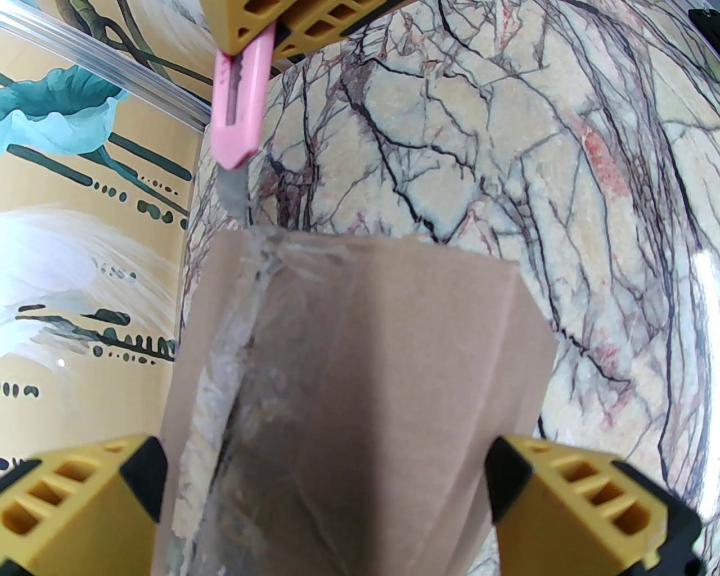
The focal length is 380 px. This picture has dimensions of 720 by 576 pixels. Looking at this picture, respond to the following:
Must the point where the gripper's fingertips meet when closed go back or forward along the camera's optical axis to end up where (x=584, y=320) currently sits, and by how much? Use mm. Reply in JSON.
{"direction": "forward", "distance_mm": 104}

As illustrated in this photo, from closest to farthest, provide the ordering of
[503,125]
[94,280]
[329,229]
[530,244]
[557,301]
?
[557,301]
[530,244]
[503,125]
[329,229]
[94,280]

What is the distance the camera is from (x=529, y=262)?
229 millimetres

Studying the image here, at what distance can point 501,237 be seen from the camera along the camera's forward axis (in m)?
0.246

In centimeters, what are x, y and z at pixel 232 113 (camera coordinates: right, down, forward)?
(-3.6, -6.2, 13.0)

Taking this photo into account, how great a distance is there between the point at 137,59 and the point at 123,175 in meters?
0.207

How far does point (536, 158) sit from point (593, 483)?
249 millimetres

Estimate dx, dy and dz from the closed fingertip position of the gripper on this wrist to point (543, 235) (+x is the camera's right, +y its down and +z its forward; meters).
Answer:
(0.154, -0.074, 0.135)

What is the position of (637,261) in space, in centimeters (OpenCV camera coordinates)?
(20.4, -1.0, 17.8)

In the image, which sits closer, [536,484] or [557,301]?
[536,484]

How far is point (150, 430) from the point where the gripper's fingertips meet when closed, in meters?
0.419

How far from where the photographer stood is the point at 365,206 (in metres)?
0.328

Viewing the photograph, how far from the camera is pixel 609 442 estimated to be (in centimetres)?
16.1

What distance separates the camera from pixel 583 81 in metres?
0.221

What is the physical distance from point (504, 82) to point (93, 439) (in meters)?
0.571

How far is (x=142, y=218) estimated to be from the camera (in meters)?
0.487

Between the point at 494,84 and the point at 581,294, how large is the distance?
0.649 ft

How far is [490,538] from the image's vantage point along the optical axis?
185 mm

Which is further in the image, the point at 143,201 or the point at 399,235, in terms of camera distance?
the point at 143,201

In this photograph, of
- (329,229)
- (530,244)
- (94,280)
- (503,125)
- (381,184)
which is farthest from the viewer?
(94,280)

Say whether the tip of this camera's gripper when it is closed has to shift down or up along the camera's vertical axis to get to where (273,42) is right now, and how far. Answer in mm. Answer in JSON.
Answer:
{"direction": "up", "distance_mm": 134}

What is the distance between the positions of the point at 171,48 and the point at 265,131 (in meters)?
0.237

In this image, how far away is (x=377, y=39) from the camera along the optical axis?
38.2 centimetres

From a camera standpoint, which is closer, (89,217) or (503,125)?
(503,125)

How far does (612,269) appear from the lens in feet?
0.622

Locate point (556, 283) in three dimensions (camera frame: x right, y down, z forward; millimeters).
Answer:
(152, 5, 214)

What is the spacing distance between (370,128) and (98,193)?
0.365 meters
